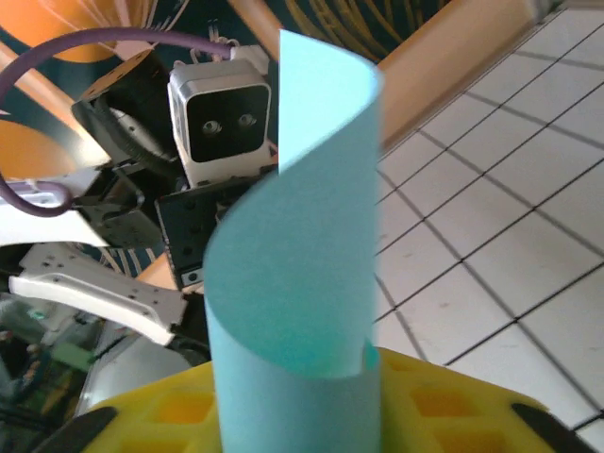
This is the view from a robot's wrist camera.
(1) You're looking through the wrist camera. How would you move to aim straight at the paper @ (288,263)? Answer in a sentence.
Solution: For a straight-on approach to the paper @ (288,263), shift the end effector 0.4 cm left and 4.3 cm up.
(2) Compute the depth of the paper @ (288,263) in camera coordinates. Answer in a sentence.
Solution: The paper @ (288,263) lies at roughly 5.6 cm from the camera.
